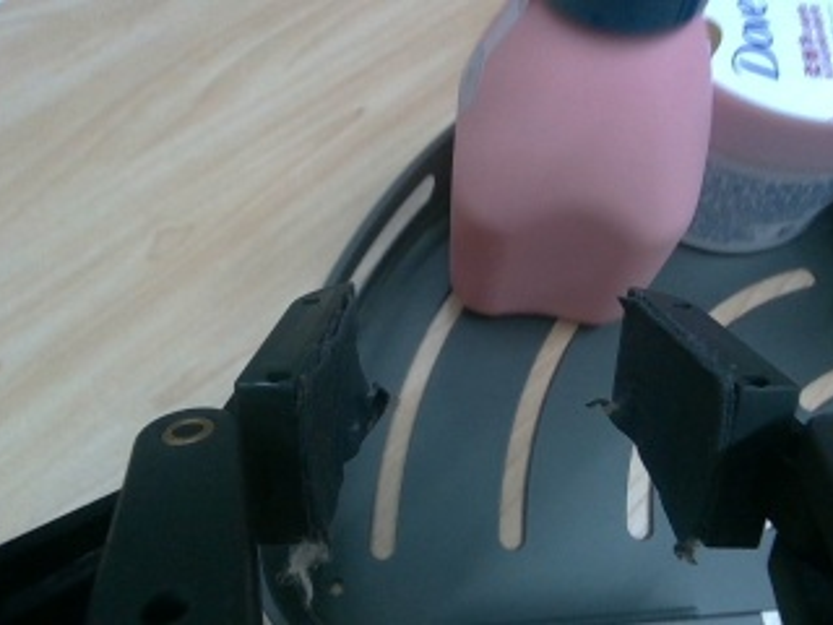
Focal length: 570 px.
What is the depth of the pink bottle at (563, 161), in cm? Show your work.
Physical size ≈ 6.5 cm
Endpoints: (454, 161), (704, 161)
Apparent size = 704 − 454 = 250 px
Distance = focal length × physical size ÷ apparent size = 570 × 6.5 ÷ 250 = 14.8 cm
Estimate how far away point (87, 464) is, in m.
0.187
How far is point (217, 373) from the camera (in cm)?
20.1
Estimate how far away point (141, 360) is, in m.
0.204
